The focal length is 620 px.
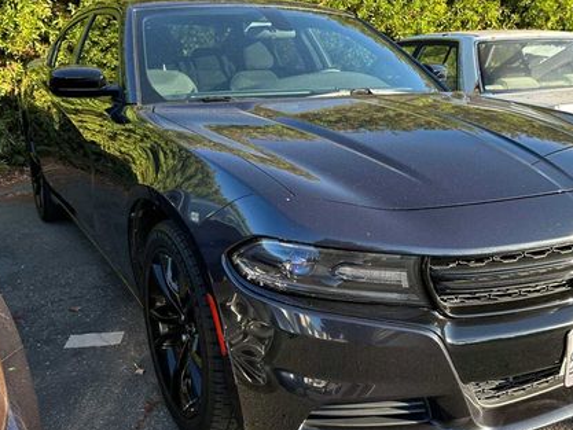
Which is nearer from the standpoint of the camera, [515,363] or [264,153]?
[515,363]

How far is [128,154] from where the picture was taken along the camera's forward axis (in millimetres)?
2478

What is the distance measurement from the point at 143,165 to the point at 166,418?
0.95m

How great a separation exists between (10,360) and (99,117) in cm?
161

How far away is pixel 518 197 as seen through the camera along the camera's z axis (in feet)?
5.69

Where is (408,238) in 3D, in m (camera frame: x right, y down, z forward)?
(0.32, 0.06, 1.59)

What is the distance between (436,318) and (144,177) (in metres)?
1.20

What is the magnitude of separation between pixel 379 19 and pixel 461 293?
6.88 meters

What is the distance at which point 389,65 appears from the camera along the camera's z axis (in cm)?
328

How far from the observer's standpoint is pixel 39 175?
4.77 meters

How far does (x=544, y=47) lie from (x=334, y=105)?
306cm

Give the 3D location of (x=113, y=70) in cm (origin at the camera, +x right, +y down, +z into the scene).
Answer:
(-82, -68, 308)

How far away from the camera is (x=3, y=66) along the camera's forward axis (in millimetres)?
6356

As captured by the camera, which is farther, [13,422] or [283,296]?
[283,296]

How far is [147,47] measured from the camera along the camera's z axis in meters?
2.92

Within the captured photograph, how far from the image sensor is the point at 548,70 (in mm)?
4780

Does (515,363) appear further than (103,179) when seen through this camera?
No

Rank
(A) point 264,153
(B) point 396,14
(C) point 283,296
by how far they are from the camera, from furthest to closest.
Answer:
(B) point 396,14
(A) point 264,153
(C) point 283,296

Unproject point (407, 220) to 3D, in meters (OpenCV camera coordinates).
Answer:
(0.32, 0.01, 1.64)

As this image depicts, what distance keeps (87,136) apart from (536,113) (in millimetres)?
2044

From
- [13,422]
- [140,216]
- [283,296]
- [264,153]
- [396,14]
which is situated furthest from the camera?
[396,14]

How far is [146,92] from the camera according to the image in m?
2.75

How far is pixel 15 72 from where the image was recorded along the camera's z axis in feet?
20.9
